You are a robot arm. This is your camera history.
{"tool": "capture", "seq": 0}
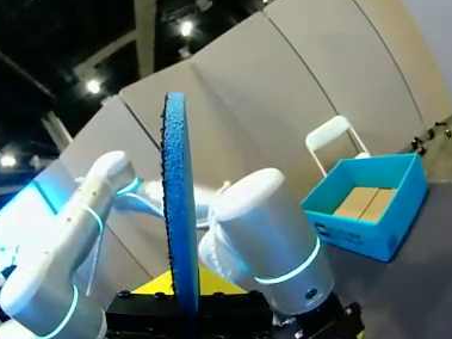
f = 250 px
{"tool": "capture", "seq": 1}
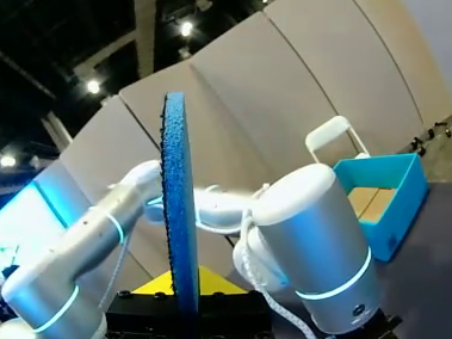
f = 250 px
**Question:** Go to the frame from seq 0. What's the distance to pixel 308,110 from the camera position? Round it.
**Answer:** Along the camera's viewing axis, pixel 308,110 is 207 cm out.

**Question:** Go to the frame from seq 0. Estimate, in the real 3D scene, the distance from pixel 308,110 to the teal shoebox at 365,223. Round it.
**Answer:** The distance of pixel 308,110 from the teal shoebox at 365,223 is about 169 cm.

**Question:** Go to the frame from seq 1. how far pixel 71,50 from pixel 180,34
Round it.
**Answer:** A string stretched from pixel 71,50 to pixel 180,34 would measure 257 cm.

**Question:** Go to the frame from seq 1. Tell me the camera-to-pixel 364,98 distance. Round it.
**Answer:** From the lens, pixel 364,98 is about 196 cm away.

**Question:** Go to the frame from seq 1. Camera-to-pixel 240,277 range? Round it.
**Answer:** Along the camera's viewing axis, pixel 240,277 is 95 cm out.

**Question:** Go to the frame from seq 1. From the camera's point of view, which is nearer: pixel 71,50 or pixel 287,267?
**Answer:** Between pixel 71,50 and pixel 287,267, the one more in the foreground is pixel 287,267.

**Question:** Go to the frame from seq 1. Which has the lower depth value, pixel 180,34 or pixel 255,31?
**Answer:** Depth-wise, of pixel 180,34 and pixel 255,31, the nearer is pixel 255,31.

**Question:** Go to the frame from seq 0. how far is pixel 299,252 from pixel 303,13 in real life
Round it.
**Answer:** distance from pixel 303,13 to pixel 299,252 is roughly 220 cm

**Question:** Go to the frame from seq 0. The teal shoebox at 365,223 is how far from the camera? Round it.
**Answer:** The depth of the teal shoebox at 365,223 is 55 cm.

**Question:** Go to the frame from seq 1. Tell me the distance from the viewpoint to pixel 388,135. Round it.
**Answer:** Pixel 388,135 sits 201 cm from the camera.

